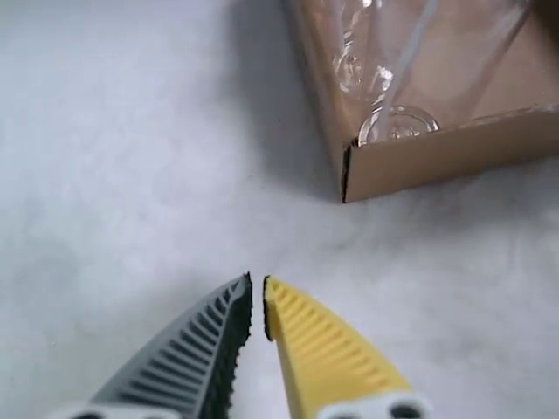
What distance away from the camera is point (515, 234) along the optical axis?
16.3cm

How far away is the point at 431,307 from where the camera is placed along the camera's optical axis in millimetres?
156

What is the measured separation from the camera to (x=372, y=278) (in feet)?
0.550

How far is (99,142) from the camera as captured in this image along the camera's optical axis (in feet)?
0.682

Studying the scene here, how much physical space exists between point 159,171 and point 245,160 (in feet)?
0.146

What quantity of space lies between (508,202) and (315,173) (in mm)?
84

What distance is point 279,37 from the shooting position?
8.59 inches

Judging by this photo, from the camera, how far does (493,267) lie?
15.9cm

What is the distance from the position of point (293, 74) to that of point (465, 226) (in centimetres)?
11.4

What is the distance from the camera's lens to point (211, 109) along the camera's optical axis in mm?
208

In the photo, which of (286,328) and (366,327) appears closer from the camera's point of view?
(286,328)

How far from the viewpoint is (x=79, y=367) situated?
0.540ft

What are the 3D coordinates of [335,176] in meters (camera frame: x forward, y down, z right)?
(0.184, -0.016, 0.026)

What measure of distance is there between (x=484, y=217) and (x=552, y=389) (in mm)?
69

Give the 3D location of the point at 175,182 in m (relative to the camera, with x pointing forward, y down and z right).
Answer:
(0.194, -0.014, -0.052)

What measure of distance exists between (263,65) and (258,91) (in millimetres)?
17

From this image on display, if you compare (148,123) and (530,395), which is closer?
(530,395)

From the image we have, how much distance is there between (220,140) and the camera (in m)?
0.200

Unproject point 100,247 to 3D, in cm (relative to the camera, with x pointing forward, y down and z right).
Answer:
(18.6, 1.7, -8.5)

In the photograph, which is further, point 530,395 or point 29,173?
point 29,173

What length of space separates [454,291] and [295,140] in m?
0.098
